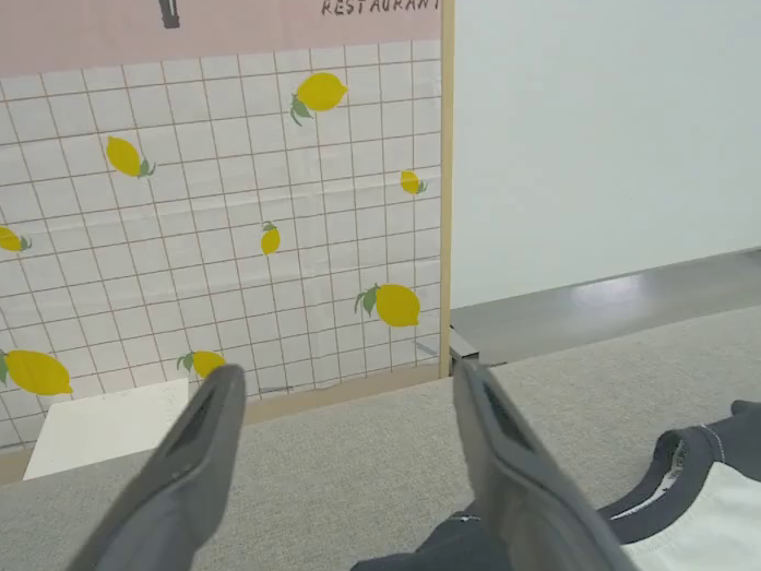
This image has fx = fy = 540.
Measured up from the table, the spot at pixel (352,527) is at 0 mm.
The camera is 229 mm above the table.
